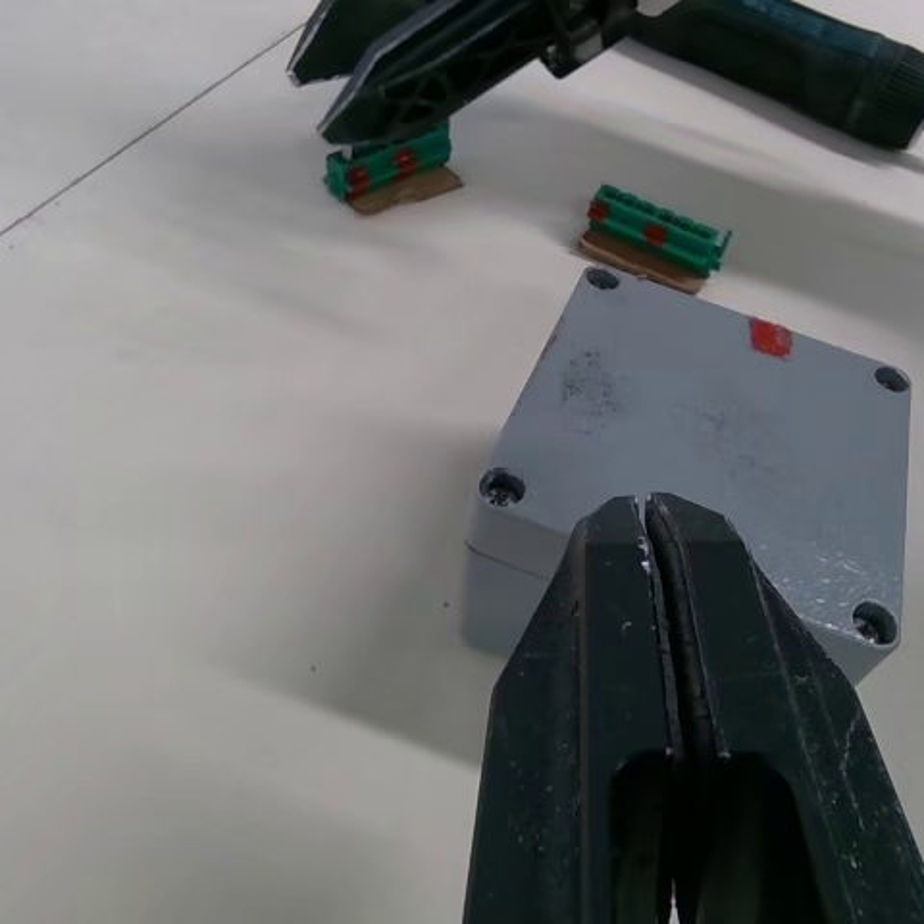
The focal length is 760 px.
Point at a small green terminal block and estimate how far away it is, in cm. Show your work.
Location: (622, 216)
Edge pixels: (592, 206), (723, 256)
Size in pixels = √((723 − 592)² + (256 − 206)²) = 140 px
Physical size ≈ 4.7 cm
Distance from the camera = focal length × physical size / size in pixels = 760 × 4.7 / 140 = 25.5 cm
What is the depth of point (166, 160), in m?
0.264
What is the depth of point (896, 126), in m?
0.325
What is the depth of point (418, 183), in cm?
26.8
